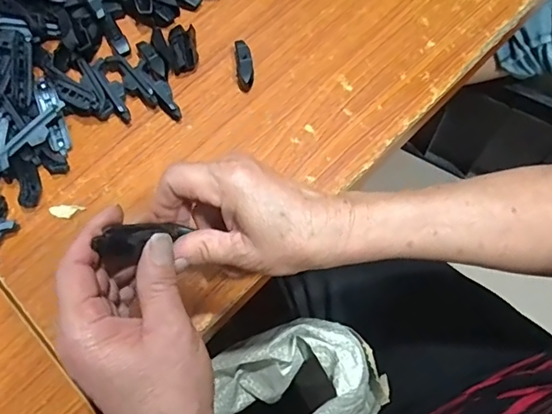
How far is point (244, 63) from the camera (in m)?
0.45
